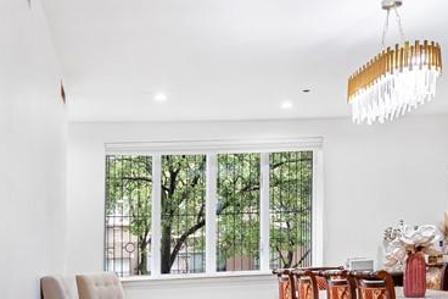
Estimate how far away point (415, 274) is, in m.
3.824
